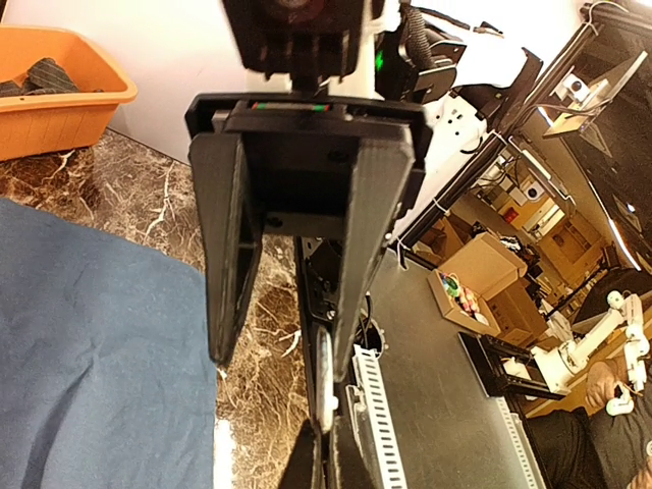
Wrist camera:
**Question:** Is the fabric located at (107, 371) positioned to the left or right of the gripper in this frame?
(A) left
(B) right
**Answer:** A

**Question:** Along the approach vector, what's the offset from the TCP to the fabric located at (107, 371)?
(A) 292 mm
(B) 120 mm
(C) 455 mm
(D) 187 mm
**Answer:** B

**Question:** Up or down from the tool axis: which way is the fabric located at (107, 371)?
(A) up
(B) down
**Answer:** B

